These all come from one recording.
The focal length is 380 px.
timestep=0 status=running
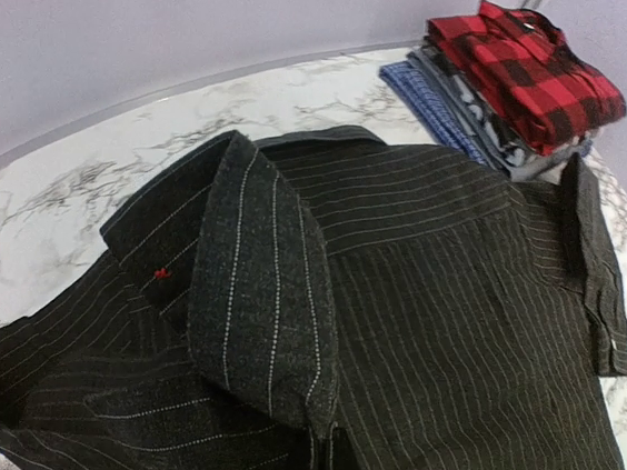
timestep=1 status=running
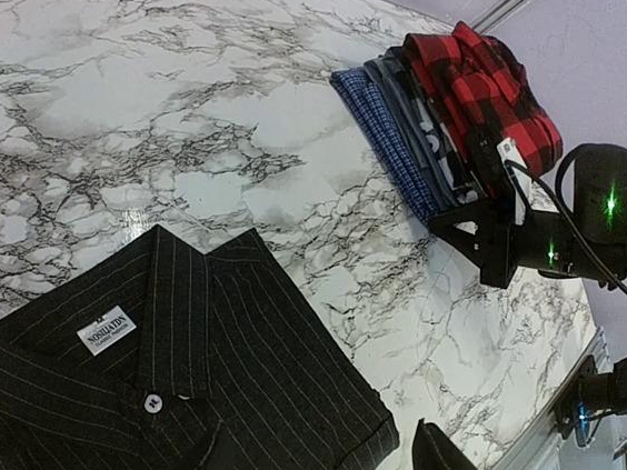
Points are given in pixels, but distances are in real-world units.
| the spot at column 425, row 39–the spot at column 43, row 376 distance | 0.423 metres |
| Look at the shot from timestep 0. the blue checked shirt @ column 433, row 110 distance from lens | 0.407 metres |
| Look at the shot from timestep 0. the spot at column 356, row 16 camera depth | 0.444 metres |
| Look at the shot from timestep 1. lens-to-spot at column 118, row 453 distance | 0.177 metres |
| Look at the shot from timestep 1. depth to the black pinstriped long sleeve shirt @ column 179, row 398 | 0.202 metres |
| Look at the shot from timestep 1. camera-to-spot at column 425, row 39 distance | 0.338 metres |
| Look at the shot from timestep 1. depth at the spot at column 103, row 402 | 0.178 metres |
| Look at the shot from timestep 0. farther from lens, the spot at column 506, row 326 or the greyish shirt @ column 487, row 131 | the greyish shirt @ column 487, row 131 |
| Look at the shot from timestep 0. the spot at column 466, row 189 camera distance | 0.366 metres |
